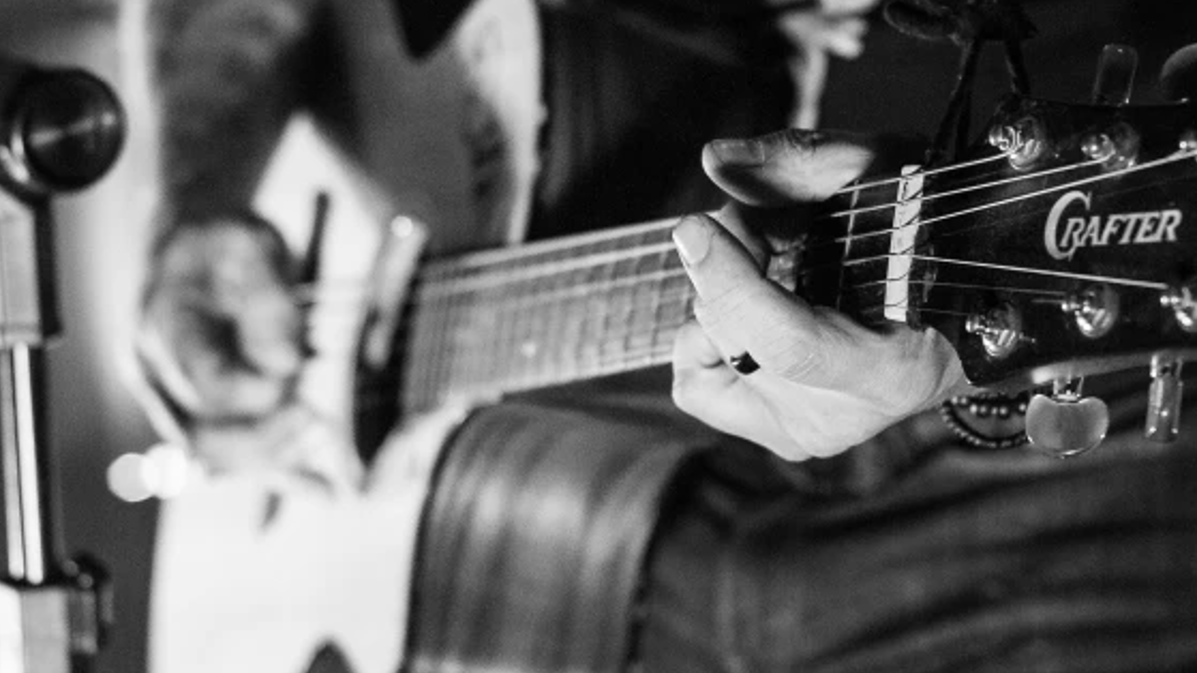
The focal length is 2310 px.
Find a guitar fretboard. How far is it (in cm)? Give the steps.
Position in the image: (549, 316)
Endpoints: (407, 350), (789, 260)
Size in the image = sqrt((789 - 407)^2 + (350 - 260)^2) = 392 px
True size ≈ 16.2 cm
Distance = focal length * true size / size in the image = 2310 * 16.2 / 392 = 95.5 cm
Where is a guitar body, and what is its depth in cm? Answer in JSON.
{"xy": [347, 560], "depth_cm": 105.7}
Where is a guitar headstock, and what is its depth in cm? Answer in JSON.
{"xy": [1129, 238], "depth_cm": 73.3}
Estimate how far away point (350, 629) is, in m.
1.05
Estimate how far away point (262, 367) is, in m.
1.11
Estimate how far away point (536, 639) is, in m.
1.03
